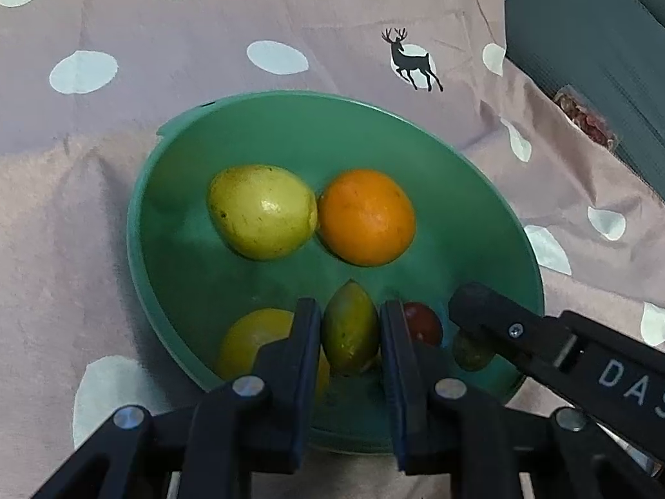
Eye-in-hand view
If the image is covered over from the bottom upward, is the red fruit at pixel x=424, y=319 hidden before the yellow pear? yes
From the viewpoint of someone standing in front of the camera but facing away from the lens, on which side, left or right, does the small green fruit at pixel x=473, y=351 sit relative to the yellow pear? right
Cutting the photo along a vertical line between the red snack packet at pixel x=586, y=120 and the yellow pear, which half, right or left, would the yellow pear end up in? left
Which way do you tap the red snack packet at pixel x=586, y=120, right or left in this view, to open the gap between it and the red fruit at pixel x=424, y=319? right
